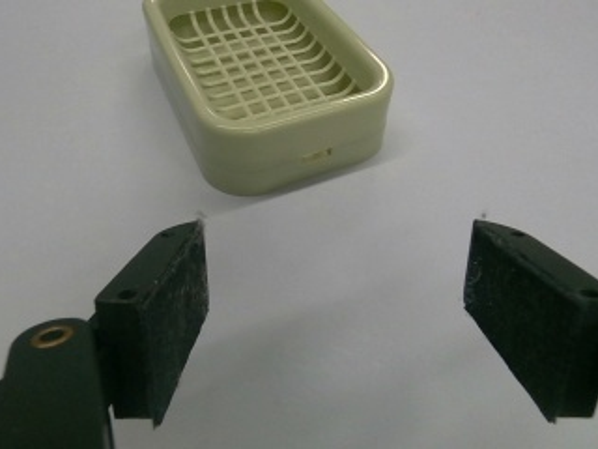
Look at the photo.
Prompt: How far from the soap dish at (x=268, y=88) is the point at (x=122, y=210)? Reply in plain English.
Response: My estimate is 8.4 cm.

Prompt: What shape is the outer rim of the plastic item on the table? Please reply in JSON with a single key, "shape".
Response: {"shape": "rounded rectangle"}

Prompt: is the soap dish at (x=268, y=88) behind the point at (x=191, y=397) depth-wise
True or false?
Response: True

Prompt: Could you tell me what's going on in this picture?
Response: A pale green plastic dish with a grid-like insert, much like a soap dish, sits on a plain white surface. Two dark gripper fingers reach in from the left and right edges, with an open gap between them.

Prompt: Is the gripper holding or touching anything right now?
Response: No, its fingers are open with nothing between them.

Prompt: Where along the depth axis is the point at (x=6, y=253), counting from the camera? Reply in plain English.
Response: Its depth is about 14.7 cm.

